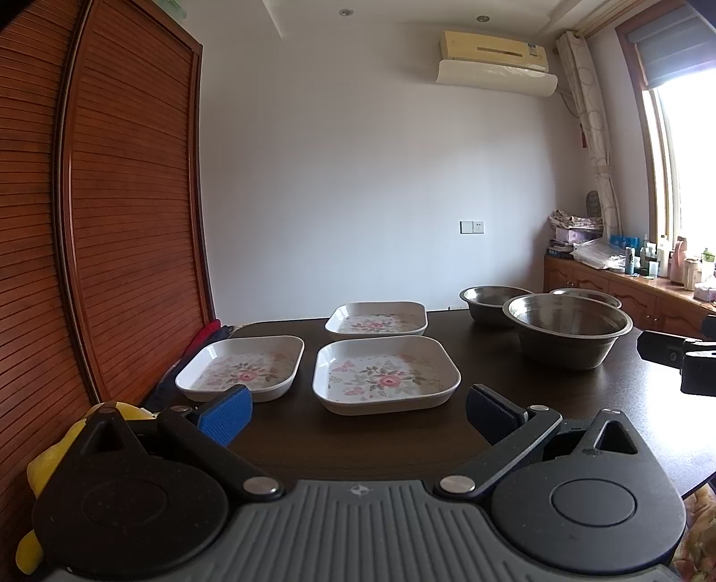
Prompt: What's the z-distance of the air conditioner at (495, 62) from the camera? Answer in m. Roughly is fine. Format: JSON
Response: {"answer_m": 1.6}

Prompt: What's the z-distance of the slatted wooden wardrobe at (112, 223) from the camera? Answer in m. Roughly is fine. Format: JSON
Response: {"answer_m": 0.7}

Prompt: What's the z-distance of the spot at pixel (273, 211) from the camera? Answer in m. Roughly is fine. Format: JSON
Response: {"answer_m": 2.1}

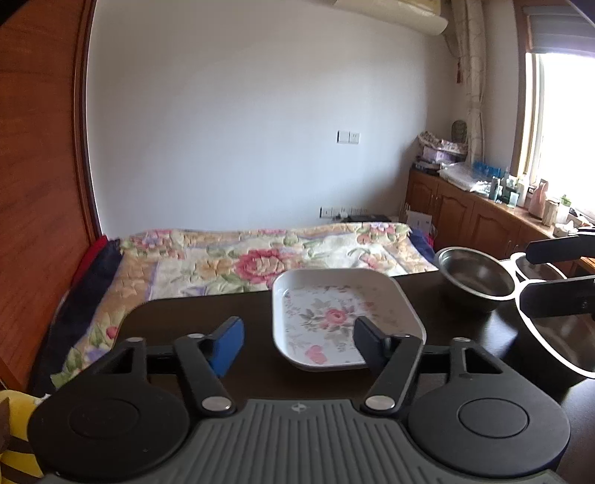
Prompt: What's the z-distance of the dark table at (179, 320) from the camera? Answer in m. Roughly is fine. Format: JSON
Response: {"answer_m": 0.3}

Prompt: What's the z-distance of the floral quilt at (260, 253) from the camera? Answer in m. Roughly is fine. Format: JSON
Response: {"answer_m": 1.1}

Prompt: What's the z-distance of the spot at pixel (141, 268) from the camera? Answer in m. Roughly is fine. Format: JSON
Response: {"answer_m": 0.9}

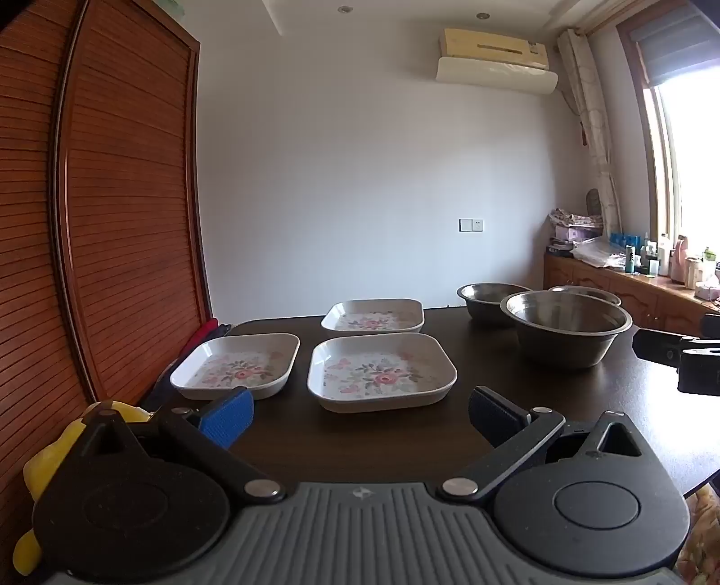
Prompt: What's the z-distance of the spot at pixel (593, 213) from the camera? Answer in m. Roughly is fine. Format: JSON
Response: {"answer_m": 1.9}

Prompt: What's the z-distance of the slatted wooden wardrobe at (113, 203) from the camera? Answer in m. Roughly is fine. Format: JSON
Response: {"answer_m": 0.7}

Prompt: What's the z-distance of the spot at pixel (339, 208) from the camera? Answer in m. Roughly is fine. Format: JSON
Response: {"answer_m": 2.1}

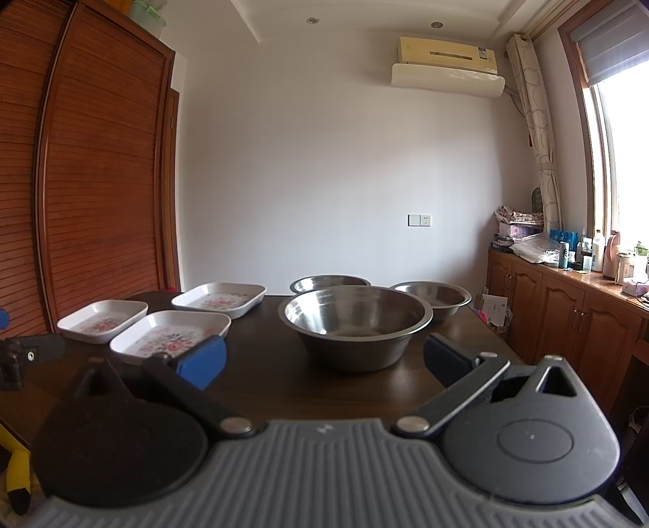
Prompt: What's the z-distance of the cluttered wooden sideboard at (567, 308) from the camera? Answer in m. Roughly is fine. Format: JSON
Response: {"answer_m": 1.1}

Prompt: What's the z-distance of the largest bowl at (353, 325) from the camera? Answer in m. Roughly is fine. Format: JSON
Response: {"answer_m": 0.4}

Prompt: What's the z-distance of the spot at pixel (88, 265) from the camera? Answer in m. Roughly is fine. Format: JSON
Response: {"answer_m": 0.8}

